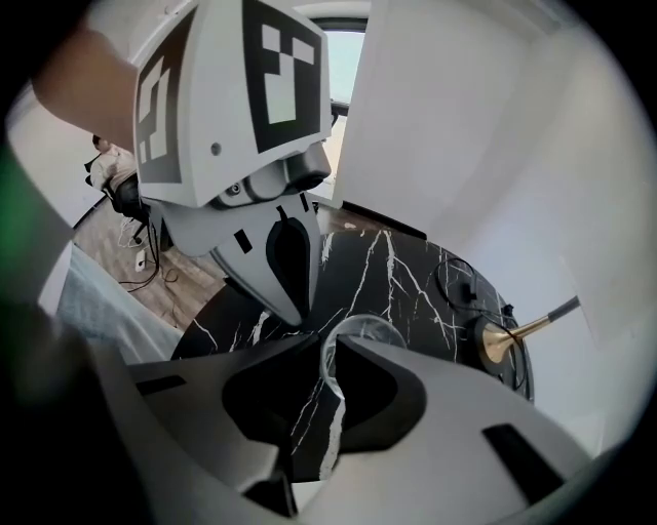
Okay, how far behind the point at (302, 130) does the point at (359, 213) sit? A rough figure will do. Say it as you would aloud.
fifty-nine inches
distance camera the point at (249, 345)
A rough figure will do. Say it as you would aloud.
seven inches
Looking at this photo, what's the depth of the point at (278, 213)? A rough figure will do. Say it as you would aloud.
four inches
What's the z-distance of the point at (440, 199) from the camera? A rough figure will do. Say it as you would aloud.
forty-five inches
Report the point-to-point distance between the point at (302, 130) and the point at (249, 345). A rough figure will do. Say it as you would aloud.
ten inches
